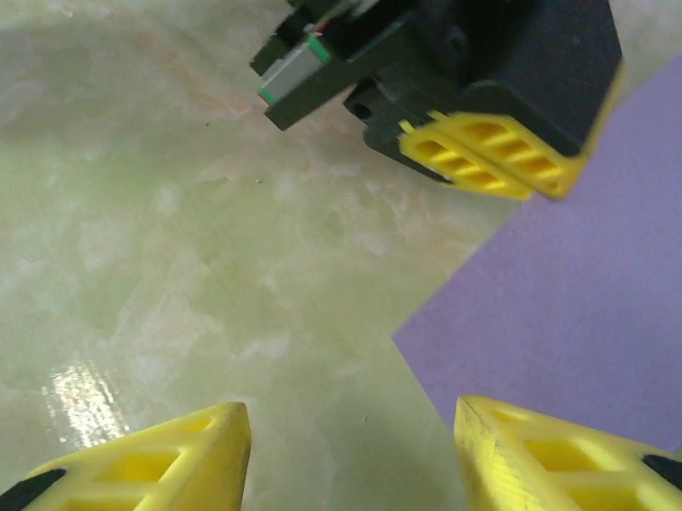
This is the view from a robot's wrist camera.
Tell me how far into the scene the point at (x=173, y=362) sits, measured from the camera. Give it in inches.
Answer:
It's about 5.9 in away.
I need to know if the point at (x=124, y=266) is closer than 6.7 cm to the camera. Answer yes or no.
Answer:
No.
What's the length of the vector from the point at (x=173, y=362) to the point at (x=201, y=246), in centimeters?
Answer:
That's roughly 4.7 cm.
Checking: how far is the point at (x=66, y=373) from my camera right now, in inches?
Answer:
I'd say 5.8 in.
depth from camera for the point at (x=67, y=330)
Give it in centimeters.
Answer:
I'd estimate 15.4 cm.
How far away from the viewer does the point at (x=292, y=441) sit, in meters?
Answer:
I'd say 0.139 m.
